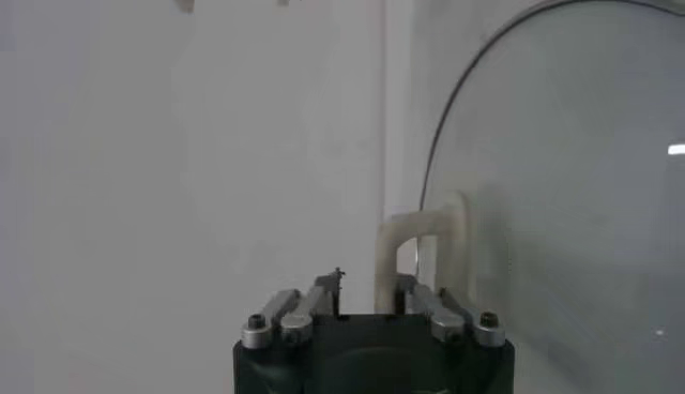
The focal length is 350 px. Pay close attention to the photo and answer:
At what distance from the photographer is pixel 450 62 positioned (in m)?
0.276

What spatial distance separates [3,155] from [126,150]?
15.1cm

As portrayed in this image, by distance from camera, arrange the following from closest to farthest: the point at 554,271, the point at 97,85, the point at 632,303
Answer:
the point at 632,303
the point at 554,271
the point at 97,85

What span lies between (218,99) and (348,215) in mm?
251

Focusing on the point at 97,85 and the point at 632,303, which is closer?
the point at 632,303

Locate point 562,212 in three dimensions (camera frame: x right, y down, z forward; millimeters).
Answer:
(97, 6, 155)

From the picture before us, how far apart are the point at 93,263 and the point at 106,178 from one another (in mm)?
119

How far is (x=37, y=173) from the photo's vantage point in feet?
1.525

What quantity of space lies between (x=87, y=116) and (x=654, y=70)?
1.894 feet

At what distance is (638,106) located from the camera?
119 millimetres

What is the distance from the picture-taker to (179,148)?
0.489 m

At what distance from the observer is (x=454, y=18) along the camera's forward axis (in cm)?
26.9

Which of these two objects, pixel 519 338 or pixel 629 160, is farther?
pixel 519 338

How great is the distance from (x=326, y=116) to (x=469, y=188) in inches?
12.79

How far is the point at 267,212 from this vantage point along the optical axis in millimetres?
513

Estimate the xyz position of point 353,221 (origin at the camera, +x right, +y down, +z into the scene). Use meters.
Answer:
(0.014, 0.034, 0.533)

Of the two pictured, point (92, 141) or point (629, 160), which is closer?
point (629, 160)

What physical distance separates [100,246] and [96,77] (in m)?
0.230

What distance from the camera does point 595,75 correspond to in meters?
0.137

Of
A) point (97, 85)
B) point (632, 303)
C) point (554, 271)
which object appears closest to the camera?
point (632, 303)

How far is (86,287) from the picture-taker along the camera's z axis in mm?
479

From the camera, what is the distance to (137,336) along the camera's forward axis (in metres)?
0.491

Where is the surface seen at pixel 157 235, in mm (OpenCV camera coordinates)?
(-260, 51, 489)
